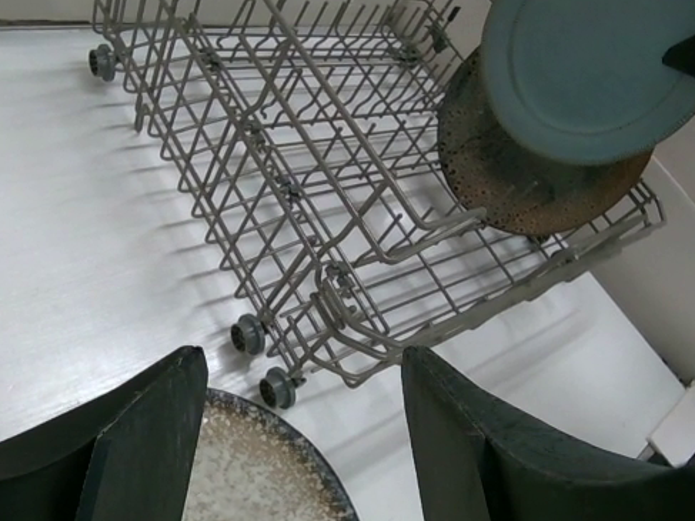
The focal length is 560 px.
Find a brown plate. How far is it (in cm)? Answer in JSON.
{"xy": [534, 194], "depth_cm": 62.5}
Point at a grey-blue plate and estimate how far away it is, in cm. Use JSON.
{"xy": [584, 19], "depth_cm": 49.2}
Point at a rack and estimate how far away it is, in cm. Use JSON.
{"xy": [223, 36], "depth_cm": 67.6}
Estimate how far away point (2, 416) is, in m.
0.38
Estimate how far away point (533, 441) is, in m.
0.08
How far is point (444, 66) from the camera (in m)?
0.81
